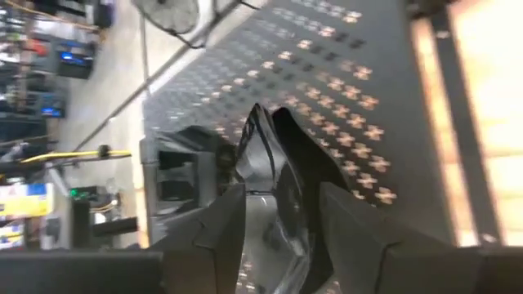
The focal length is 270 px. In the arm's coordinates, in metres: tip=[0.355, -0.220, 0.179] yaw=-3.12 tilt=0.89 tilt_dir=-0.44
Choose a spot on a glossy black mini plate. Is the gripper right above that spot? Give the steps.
Glossy black mini plate: pixel (282, 175)
Spot straight below the gripper: (309, 189)
Gap right in the image ≈ -0.015 m
Gap up in the image ≈ 0.005 m
Image right, in the arm's axes = (cos(yaw), sin(yaw)) = (cos(-3.12), sin(-3.12)) = (-1.000, -0.022)
Image up, in the arm's axes = (-sin(yaw), cos(yaw)) = (0.022, -1.000)
Move = gap right × image right + gap up × image up = -0.015 × (-1.000, -0.022) + 0.005 × (0.022, -1.000) = (0.015, -0.005) m
Target = tip + move = (0.355, -0.220) + (0.015, -0.005) = (0.370, -0.225) m
Distance to move = √(0.015² + (-0.005)²) = 0.016 m
Lined up (within 0.02 m)? 0.016 < 0.02, so yes
